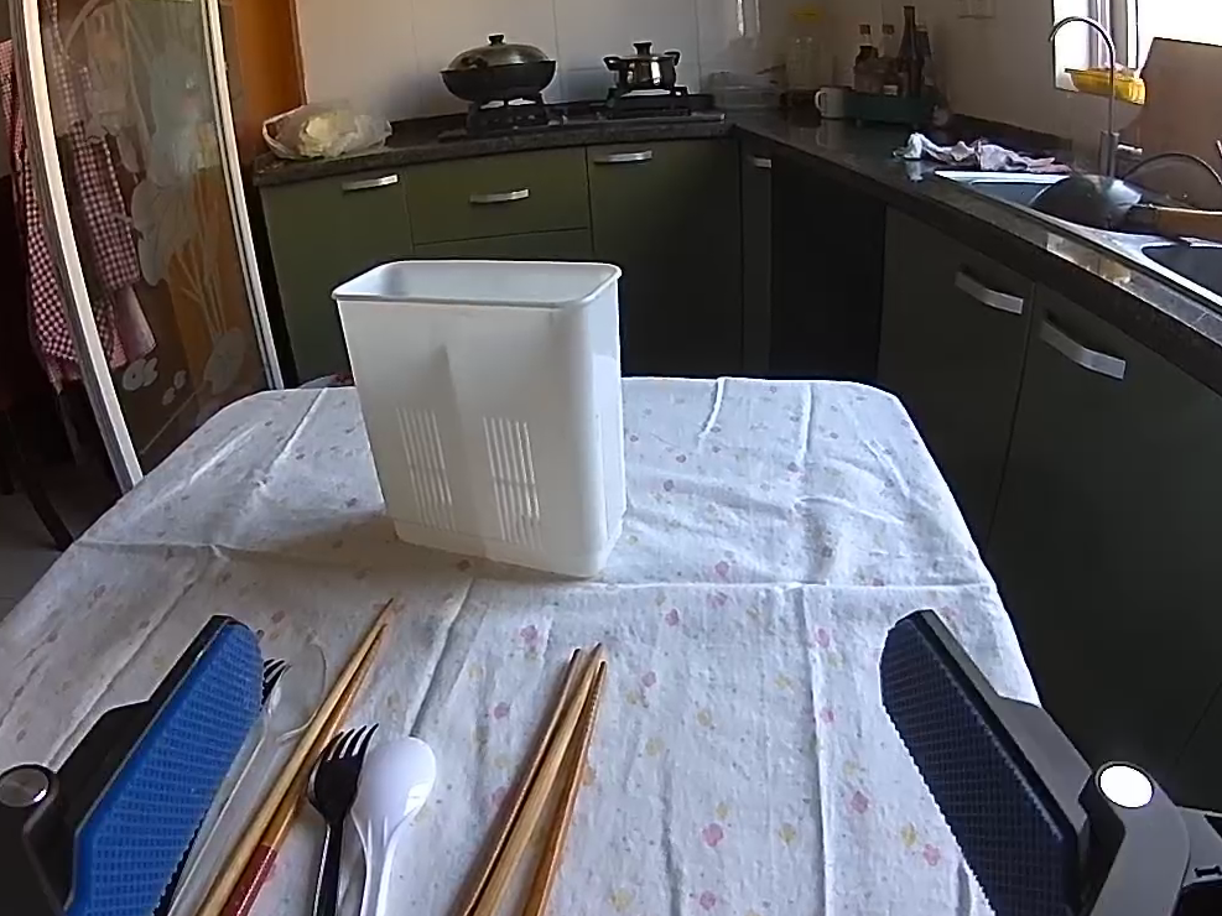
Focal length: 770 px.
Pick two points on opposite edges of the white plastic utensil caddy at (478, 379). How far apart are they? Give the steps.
Physical span ~ 16.4 cm
Endpoints: (476, 260), (482, 556)
Span in the image = sqrt((482 - 476)**2 + (556 - 260)**2) = 296 px
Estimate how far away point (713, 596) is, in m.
0.38
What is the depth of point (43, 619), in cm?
39.1
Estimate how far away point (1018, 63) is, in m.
1.34
